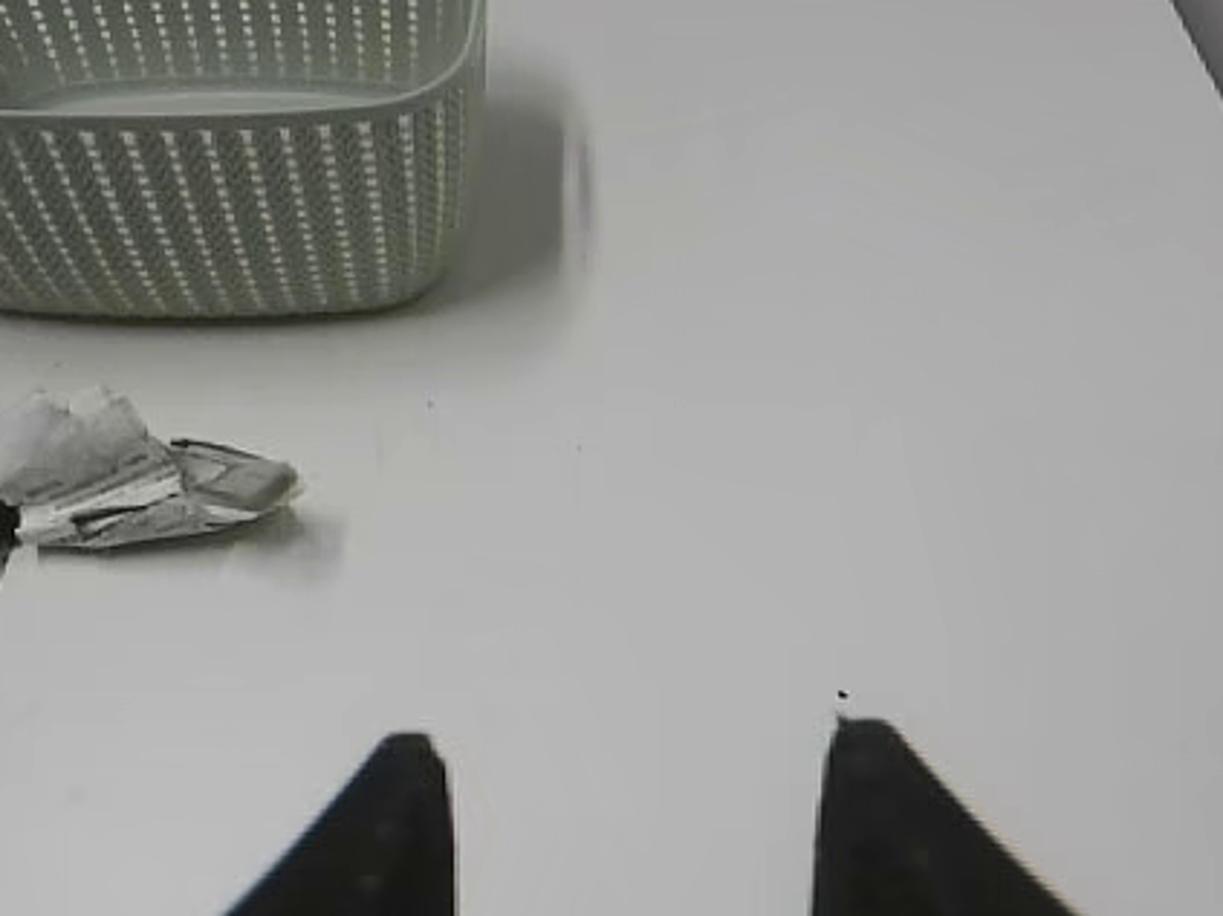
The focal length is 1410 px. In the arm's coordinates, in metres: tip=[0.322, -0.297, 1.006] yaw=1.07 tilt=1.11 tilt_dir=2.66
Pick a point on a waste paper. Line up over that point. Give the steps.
Waste paper: at (117, 463)
Going straight down, the gripper lands: below the picture
Gap right in the picture ≈ -0.150 m
Gap up in the picture ≈ 0.218 m
Picture right, in the arm's axes = (cos(yaw), sin(yaw)) = (cos(1.07), sin(1.07)) = (0.480, 0.877)
Picture up, in the arm's axes = (-sin(yaw), cos(yaw)) = (-0.877, 0.480)
Move = gap right × picture right + gap up × picture up = -0.150 × (0.480, 0.877) + 0.218 × (-0.877, 0.480) = (-0.263, -0.027) m
Target = tip + move = (0.322, -0.297) + (-0.263, -0.027) = (0.059, -0.324) m
Distance to move = √((-0.263)² + (-0.027)²) = 0.264 m
Lined up already (within 0.02 m)? 0.264 ≥ 0.02, so no
